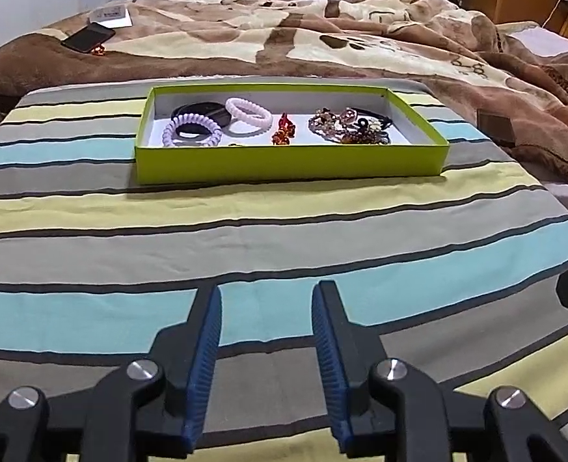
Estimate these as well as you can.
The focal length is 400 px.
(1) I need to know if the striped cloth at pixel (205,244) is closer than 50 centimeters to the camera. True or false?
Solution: True
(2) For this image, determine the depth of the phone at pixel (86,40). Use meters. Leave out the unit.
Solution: 0.807
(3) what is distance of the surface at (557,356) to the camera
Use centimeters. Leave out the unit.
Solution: 19.9
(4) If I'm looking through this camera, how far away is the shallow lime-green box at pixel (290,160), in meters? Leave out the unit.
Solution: 0.319
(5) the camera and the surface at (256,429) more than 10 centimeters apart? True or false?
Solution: True
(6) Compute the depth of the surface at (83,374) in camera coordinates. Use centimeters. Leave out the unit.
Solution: 17.5
